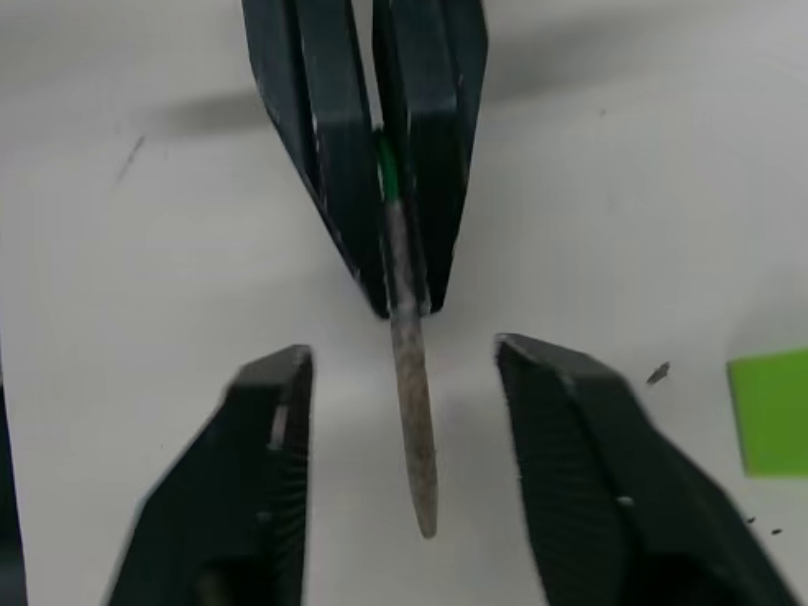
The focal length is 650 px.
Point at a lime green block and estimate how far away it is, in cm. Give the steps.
Location: (802, 401)
Opposite edges: (798, 350), (798, 475)
Apparent size = 475 − 350 = 125 px
Physical size ≈ 2.7 cm
Distance = focal length × physical size / apparent size = 650 × 2.7 / 125 = 14.0 cm
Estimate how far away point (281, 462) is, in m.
0.069
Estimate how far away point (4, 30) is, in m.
0.193
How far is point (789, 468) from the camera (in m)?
0.141
